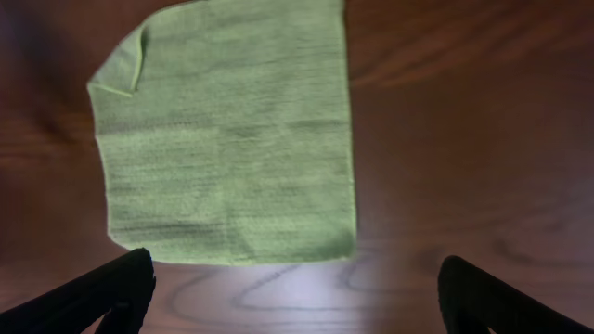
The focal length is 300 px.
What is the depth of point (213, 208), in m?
0.361
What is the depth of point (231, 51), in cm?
32.6
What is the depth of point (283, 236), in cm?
35.4
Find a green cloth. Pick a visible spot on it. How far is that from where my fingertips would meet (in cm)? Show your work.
Where the fingertips would meet: pixel (293, 276), depth ≈ 9.5 cm
Green cloth: pixel (219, 92), depth ≈ 33.5 cm
Ahead = object depth - fingertip depth = 33.5 - 9.5 = 24.0 cm
Right of the fingertips ≈ -8.3 cm
Down from the fingertips ≈ -11.7 cm
Total distance = sqrt(ahead^2 + right^2 + down^2) = sqrt(24.0^2 + (-8.3)^2 + (-11.7)^2) = 28.0 cm
